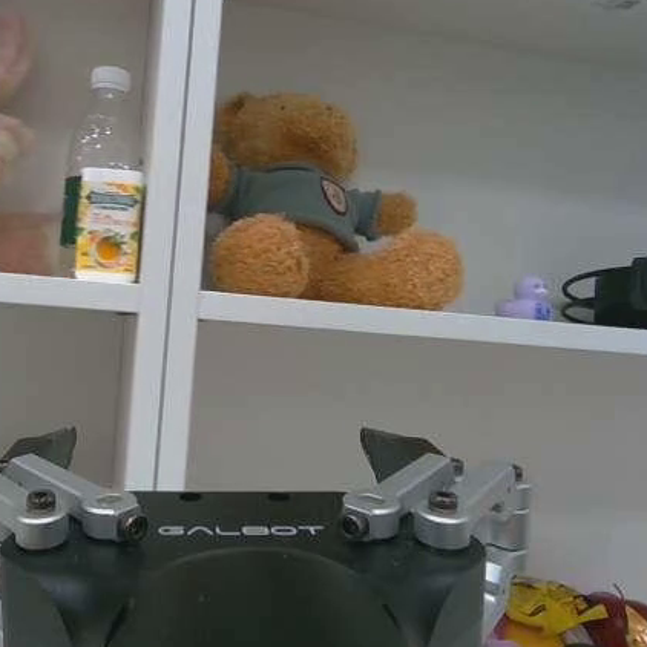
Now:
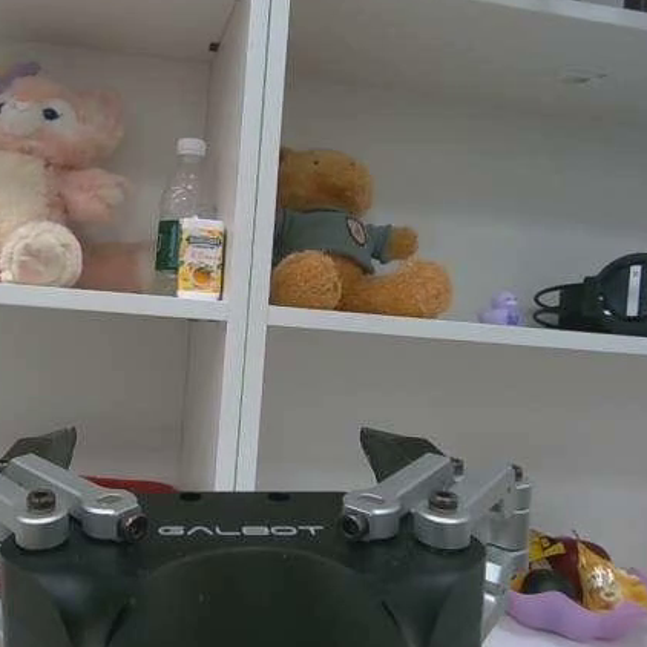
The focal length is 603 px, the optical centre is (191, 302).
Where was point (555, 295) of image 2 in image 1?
[590, 283]
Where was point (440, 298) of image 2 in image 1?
[447, 282]
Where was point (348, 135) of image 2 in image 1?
[328, 82]
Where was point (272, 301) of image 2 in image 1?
[209, 285]
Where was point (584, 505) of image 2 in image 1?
[623, 546]
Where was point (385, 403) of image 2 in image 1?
[374, 421]
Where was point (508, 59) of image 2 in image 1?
out of view
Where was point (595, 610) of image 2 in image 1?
out of view
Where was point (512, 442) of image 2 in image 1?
[533, 468]
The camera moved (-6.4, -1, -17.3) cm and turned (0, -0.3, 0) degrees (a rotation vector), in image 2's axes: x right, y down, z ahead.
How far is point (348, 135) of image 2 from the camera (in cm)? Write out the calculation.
Match in image 1: (328, 82)
Lens distortion: small
Corrected for the turn = (328, 82) rotated by (0, 0.3, 0) degrees = (331, 82)
Disparity in y = 82 - 135 = -53 px
Pixels from centre = 82 - 302 = -220 px
Depth = (focal length × move down - pixels from centre × move ahead) / disparity = (603 × (-1) - (-220) × (-17.3)) / (-53) = (-603 - 3806) / (-53) = -4409 / (-53) = 83.2 cm
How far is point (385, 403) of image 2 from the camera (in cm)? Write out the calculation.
Match in image 1: (374, 421)
Lens distortion: small
Corrected for the turn = (374, 421) rotated by (0, 0.3, 0) degrees = (377, 421)
Disparity in y = 421 - 403 = 18 px
Pixels from centre = 421 - 302 = 119 px
Depth = (focal length × move down - pixels from centre × move ahead) / disparity = (603 × (-1) - 119 × (-17.3)) / 18 = (-603 - (-2058.7)) / 18 = 1455.7 / 18 = 80.9 cm
